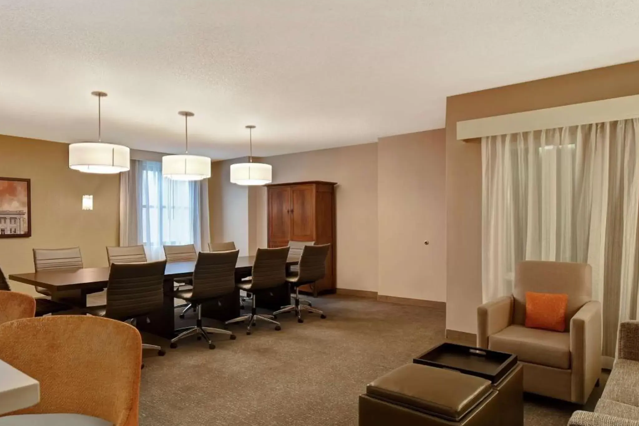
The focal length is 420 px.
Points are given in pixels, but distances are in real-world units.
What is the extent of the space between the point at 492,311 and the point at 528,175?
159cm

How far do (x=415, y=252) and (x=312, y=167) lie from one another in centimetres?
247

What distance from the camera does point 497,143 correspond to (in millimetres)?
4191

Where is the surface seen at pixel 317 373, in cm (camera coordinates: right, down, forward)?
(-2, 131, 337)

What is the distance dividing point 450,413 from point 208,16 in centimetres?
254

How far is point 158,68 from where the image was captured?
3.48m

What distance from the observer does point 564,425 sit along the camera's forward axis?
8.49 ft

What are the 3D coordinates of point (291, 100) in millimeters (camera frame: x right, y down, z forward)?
(-313, -1163, 4518)

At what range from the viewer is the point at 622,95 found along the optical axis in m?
3.63

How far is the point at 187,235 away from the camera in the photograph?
318 inches

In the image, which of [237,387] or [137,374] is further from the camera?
[237,387]

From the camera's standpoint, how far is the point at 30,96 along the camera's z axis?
4116 mm

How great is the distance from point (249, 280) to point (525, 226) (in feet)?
9.71

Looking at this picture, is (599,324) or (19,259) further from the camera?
(19,259)

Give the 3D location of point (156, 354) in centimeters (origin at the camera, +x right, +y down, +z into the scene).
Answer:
(-153, 132, 380)

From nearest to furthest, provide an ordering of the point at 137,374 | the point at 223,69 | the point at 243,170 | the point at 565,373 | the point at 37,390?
1. the point at 37,390
2. the point at 137,374
3. the point at 565,373
4. the point at 223,69
5. the point at 243,170

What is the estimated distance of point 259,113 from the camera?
5.01 meters

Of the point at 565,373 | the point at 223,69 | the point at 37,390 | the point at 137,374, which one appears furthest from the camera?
the point at 223,69

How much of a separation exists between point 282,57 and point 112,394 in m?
2.81

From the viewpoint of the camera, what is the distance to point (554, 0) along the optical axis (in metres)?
2.61

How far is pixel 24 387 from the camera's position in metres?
0.57

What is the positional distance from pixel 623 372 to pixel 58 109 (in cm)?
542

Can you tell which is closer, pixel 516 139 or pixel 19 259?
pixel 516 139
